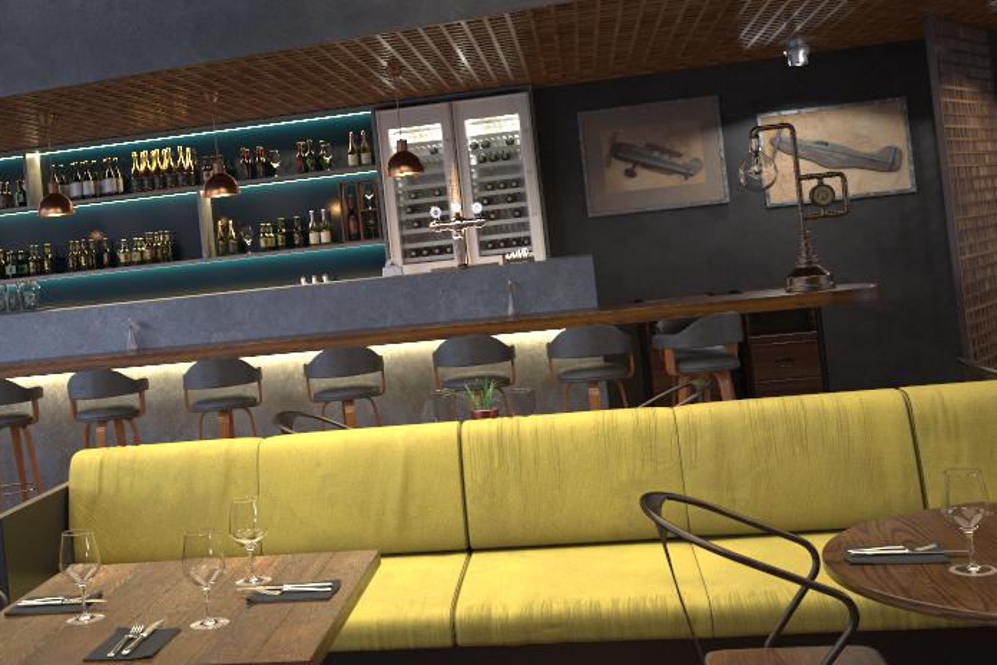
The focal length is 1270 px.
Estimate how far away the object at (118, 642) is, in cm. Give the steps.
Endpoints: (85, 659), (180, 630)
True size ≈ 21.4 cm
Apparent size = √((180 - 85)² + (659 - 630)²) = 99 px
Distance = focal length × true size / apparent size = 1270 × 21.4 / 99 = 274.5 cm
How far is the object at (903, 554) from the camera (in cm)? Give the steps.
Endpoints: (844, 553), (946, 553)
True size ≈ 22.6 cm
Apparent size = 946 - 844 = 102 px
Distance = focal length × true size / apparent size = 1270 × 22.6 / 102 = 281.4 cm
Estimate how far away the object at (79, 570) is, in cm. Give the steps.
Endpoints: (78, 529), (84, 624)
True size ≈ 22.2 cm
Apparent size = √((84 - 78)² + (624 - 529)²) = 95 px
Distance = focal length × true size / apparent size = 1270 × 22.2 / 95 = 296.8 cm
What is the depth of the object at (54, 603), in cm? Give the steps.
Endpoints: (7, 607), (103, 601)
True size ≈ 23.8 cm
Apparent size = √((103 - 7)² + (607 - 601)²) = 96 px
Distance = focal length × true size / apparent size = 1270 × 23.8 / 96 = 314.9 cm
